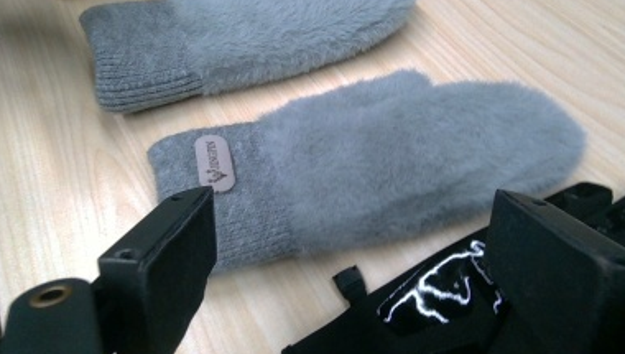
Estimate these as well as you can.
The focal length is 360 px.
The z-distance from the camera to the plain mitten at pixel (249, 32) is 9.1 inches.
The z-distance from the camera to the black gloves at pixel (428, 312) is 6.5 inches.
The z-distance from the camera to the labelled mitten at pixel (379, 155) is 7.0 inches.
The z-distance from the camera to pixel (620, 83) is 9.3 inches.
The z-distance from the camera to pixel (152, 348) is 2.6 inches.
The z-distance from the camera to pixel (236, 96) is 9.5 inches.
